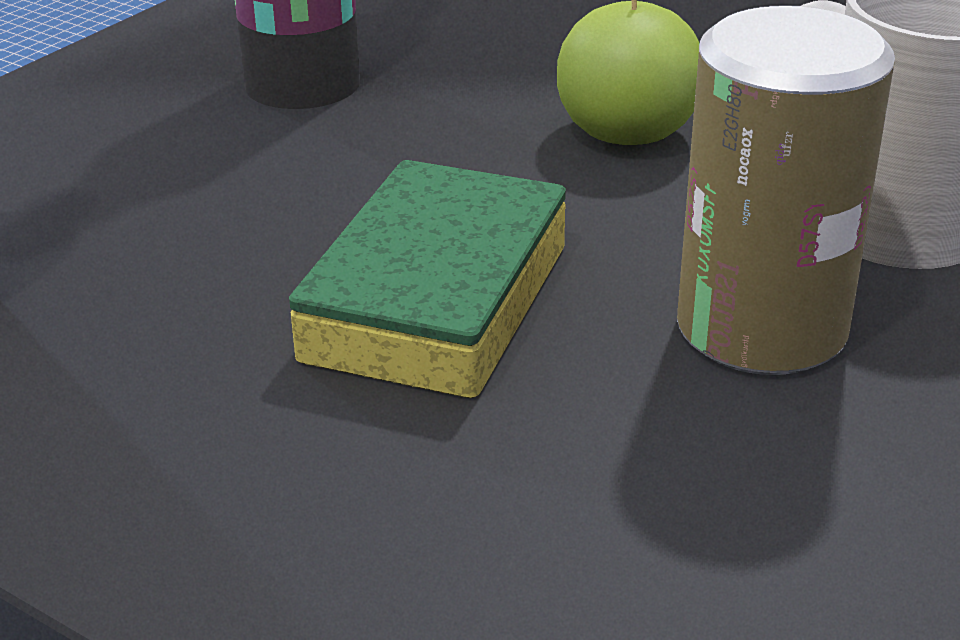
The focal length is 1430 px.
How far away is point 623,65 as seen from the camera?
2.113 ft

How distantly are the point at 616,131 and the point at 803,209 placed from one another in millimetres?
185

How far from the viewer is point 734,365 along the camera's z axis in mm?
533

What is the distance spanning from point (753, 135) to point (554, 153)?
0.690 feet

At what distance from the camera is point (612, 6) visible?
26.23 inches

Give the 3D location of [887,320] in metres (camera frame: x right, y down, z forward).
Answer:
(0.161, 0.000, 0.564)

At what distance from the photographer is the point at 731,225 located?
0.503 metres

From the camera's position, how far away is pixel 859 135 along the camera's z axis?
1.577 feet

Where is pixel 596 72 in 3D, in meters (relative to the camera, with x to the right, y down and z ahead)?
(0.053, -0.112, 0.649)

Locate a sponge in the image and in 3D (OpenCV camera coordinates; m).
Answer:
(430, 278), at (-0.019, -0.016, 0.537)

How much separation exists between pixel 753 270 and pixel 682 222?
0.404 feet

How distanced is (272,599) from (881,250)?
0.299 metres

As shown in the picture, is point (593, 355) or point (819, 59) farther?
point (593, 355)

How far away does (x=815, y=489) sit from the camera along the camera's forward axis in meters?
0.483

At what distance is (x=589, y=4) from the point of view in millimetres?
831

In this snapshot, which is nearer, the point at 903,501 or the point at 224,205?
the point at 903,501

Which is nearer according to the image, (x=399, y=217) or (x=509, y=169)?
(x=399, y=217)

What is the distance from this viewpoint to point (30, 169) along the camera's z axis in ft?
2.211
